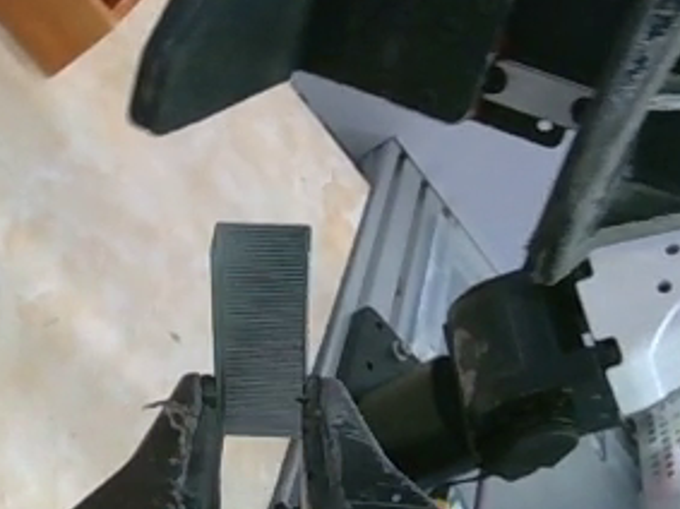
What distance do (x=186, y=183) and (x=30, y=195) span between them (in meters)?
0.122

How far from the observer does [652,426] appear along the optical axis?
0.941 metres

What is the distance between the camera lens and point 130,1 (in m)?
0.501

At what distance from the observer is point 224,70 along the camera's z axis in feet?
0.576

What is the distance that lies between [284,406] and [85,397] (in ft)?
0.981

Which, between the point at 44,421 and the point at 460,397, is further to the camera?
the point at 460,397

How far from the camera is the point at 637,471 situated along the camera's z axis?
929 millimetres

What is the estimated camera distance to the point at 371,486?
10.1cm

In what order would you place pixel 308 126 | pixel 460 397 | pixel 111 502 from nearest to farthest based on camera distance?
pixel 111 502 < pixel 460 397 < pixel 308 126

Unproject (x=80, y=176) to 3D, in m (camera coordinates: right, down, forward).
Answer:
(-0.125, -0.037, 0.489)

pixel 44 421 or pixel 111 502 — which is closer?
pixel 111 502

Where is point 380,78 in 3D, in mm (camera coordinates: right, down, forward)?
(8, -37, 217)

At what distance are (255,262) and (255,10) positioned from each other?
2.36 inches

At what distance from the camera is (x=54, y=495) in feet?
1.272

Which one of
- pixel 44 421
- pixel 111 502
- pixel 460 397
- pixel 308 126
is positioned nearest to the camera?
pixel 111 502

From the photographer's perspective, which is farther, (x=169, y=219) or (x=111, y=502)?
(x=169, y=219)

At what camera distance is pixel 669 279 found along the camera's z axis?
48.1 cm

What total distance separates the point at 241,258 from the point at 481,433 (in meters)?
0.387

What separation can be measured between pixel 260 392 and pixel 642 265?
37.6 cm

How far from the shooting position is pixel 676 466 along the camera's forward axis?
87.5 cm

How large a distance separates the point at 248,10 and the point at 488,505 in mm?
547

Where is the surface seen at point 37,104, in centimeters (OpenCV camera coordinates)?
(-14.5, -7.2, 48.5)

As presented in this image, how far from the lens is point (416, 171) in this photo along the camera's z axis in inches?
32.99
